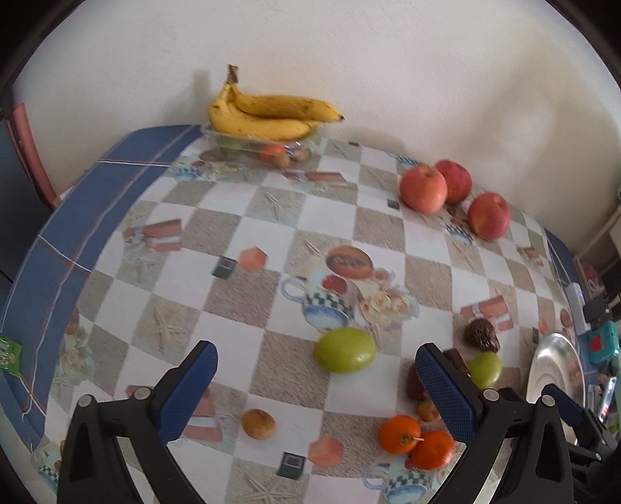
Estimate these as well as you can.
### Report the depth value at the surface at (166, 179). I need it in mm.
Approximately 305 mm

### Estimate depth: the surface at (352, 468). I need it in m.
Approximately 0.154 m

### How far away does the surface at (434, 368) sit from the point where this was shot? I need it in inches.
Approximately 3.5 in

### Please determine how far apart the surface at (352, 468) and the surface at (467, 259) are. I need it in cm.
Approximately 29.4 cm

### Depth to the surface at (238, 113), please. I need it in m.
Approximately 0.311 m

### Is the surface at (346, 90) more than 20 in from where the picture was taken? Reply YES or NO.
NO

